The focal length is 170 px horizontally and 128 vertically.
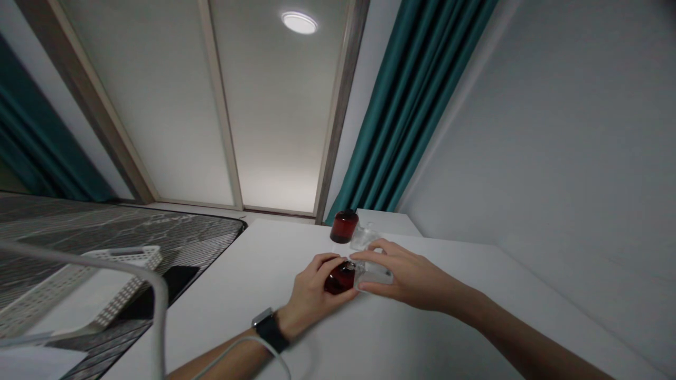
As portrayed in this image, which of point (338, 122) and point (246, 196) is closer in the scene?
point (338, 122)

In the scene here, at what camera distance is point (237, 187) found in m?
1.642

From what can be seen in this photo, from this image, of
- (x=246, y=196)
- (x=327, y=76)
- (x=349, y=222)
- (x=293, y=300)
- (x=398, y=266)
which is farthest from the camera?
(x=246, y=196)

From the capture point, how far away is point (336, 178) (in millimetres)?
1310

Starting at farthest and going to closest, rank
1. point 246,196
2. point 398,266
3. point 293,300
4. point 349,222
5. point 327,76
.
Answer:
point 246,196
point 327,76
point 349,222
point 293,300
point 398,266

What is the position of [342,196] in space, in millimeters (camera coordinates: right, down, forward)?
(39, 47, 1351)

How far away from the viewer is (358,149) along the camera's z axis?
108.3 centimetres

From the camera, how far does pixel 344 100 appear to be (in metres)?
1.009

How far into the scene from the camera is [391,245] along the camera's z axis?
0.891 feet

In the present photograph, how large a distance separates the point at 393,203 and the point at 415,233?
1.078 feet

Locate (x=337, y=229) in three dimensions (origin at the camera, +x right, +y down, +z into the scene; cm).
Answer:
(-0.1, 15.3, 50.9)

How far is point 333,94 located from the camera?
110.6 centimetres

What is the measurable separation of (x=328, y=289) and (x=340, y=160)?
42.49 inches

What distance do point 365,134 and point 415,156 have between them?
37.9cm

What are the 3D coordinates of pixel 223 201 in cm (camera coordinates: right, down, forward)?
(-122.1, 13.0, 177.3)

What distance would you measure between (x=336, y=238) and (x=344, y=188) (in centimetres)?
79.1

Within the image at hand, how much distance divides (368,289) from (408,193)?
1321 millimetres

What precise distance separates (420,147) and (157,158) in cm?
214.2

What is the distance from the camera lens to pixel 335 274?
0.287m

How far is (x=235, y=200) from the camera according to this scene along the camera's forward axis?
1.776 meters

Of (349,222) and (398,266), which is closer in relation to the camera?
(398,266)

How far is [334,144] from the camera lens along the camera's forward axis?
118.3 centimetres

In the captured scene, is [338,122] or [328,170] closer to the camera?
[338,122]
